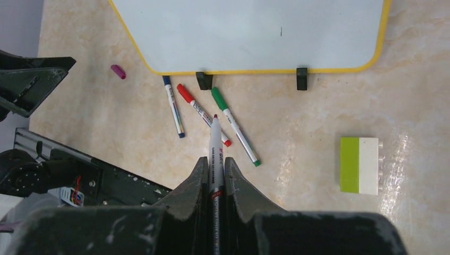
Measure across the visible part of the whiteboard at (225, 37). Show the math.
Actual size ≈ 34.5 cm
Edge pixels: (130, 37), (382, 37)
Apparent size = 382 - 130 = 252 px
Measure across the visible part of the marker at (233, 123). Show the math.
Actual size ≈ 14.0 cm
Edge pixels: (212, 88), (258, 165)
Apparent size = sqrt((258 - 212)^2 + (165 - 88)^2) = 90 px
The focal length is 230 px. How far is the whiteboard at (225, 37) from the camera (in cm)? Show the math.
Distance from the camera = focal length * actual size / apparent size = 230 * 34.5 / 252 = 31.5 cm
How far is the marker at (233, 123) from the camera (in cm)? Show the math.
Distance from the camera = focal length * actual size / apparent size = 230 * 14.0 / 90 = 35.8 cm
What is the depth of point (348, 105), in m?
0.291
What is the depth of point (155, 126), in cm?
43.6
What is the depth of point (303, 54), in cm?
27.4
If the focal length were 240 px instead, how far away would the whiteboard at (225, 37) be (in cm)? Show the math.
Distance from the camera = focal length * actual size / apparent size = 240 * 34.5 / 252 = 32.9 cm
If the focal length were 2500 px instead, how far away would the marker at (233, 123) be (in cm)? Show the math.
Distance from the camera = focal length * actual size / apparent size = 2500 * 14.0 / 90 = 388.9 cm
